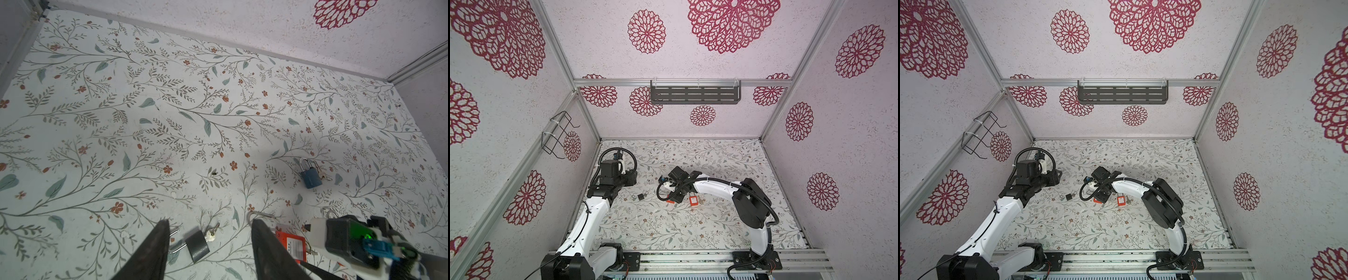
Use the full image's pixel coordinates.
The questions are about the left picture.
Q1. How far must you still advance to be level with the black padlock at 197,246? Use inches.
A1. about 3.3in

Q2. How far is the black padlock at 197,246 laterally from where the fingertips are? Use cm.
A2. 1.8cm left

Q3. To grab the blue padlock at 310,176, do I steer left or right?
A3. right

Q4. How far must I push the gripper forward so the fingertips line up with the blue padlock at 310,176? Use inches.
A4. about 7.9in

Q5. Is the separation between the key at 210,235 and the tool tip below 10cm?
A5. no

